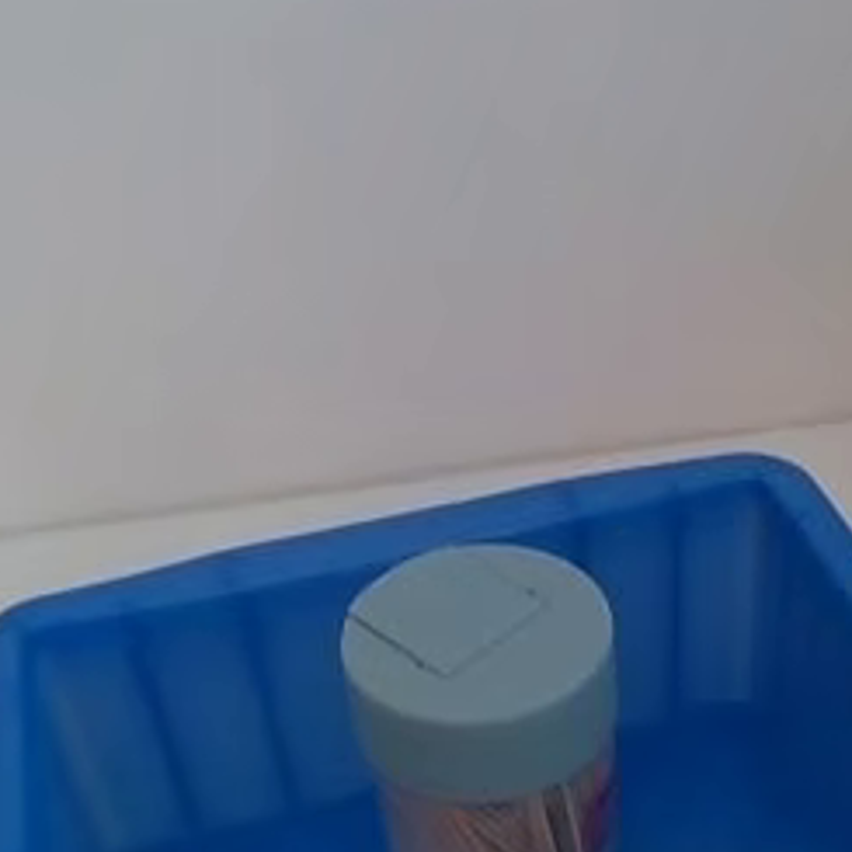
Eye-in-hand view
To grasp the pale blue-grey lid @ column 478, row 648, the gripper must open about 45 millimeters.
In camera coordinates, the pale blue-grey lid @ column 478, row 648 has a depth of 230 millimeters.
